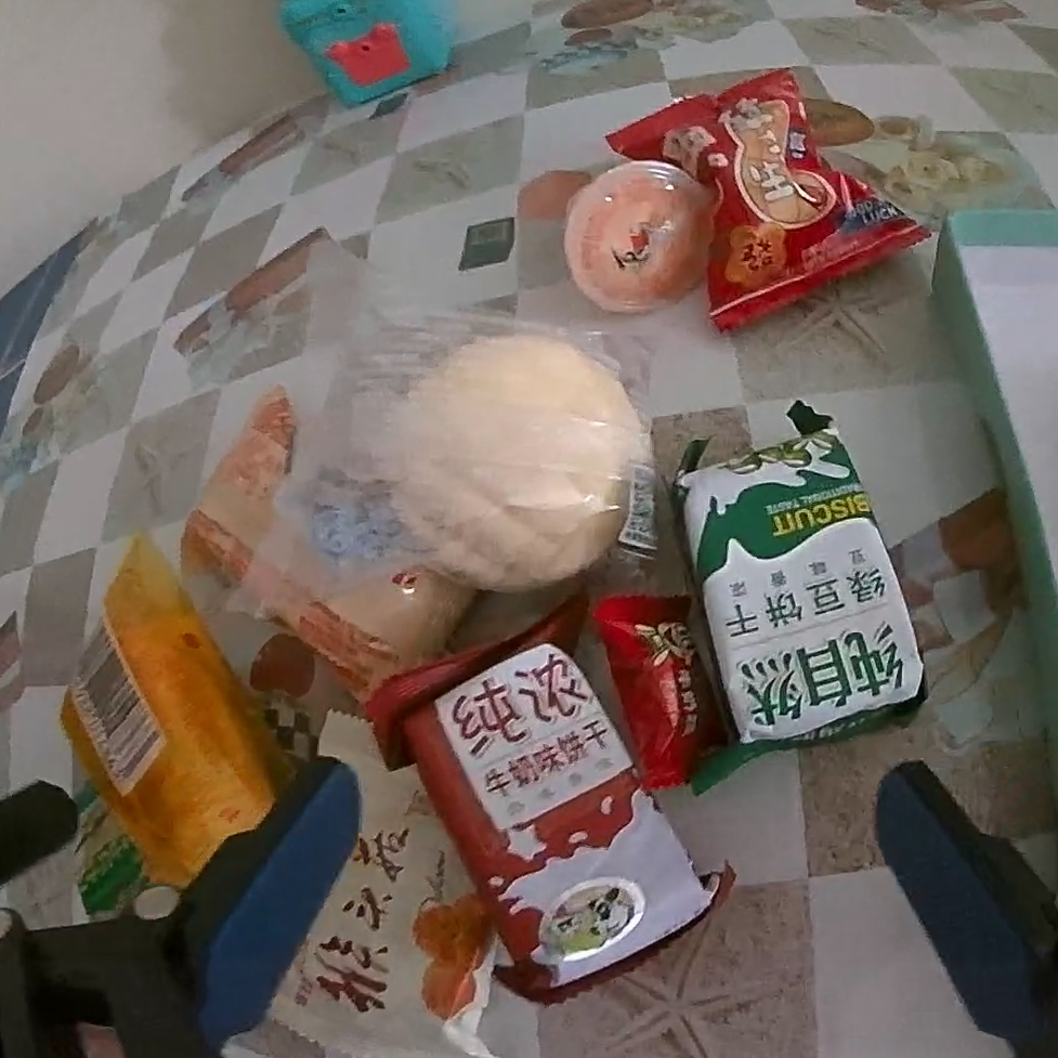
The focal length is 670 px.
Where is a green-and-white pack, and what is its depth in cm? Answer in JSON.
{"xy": [791, 559], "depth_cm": 13.4}
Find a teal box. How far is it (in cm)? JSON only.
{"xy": [375, 26], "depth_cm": 24.8}
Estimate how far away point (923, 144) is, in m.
0.20
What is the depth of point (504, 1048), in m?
0.13
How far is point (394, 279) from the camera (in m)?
0.23
